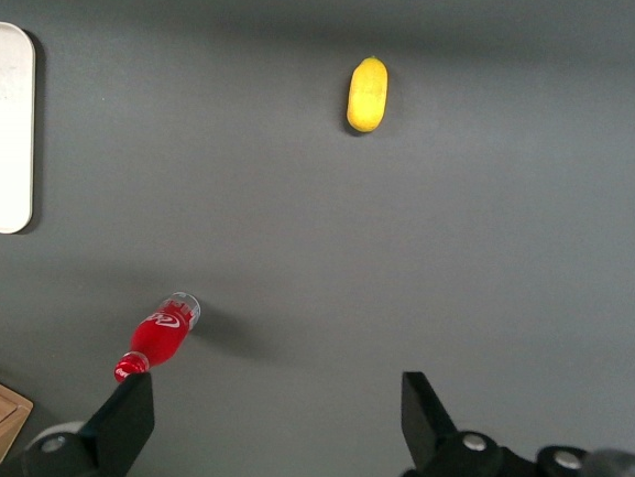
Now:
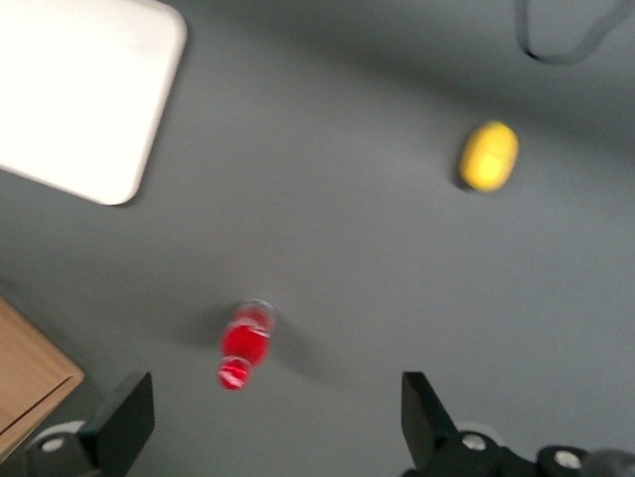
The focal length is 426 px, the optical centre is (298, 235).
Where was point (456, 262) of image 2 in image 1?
[367, 210]
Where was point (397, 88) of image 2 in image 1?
[260, 48]
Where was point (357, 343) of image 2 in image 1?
[288, 314]
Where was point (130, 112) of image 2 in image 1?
[5, 138]
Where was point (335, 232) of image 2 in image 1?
[236, 209]
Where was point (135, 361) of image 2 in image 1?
[79, 380]
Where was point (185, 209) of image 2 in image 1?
[85, 221]
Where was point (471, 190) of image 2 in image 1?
[363, 134]
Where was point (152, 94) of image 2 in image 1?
[21, 114]
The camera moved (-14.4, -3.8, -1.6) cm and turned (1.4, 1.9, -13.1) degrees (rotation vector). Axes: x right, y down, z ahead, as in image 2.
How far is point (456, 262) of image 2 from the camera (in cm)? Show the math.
Match in image 1: (367, 210)
Lens distortion: small
With the camera's turn undone = (367, 210) rotated by (-1.4, -1.9, 13.1) degrees = (355, 235)
Disparity in x = 355 - 456 = -101 px
Pixels from centre = 355 - 298 = 57 px
Depth = (focal length * move right - pixels from centre * move ahead) / disparity = (426 * (-14.4) - 57 * (-1.6)) / (-101) = (-6134.4 - (-91.2)) / (-101) = -6043.2 / (-101) = 59.8 cm
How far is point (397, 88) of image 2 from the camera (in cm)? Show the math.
Match in image 1: (260, 48)
Lens distortion: small
With the camera's turn undone = (260, 48) rotated by (-1.4, -1.9, 13.1) degrees = (288, 55)
Disparity in x = 288 - 397 = -109 px
Pixels from centre = 288 - 298 = -10 px
Depth = (focal length * move right - pixels from centre * move ahead) / disparity = (426 * (-14.4) - (-10) * (-1.6)) / (-109) = (-6134.4 - 16) / (-109) = -6150.4 / (-109) = 56.4 cm
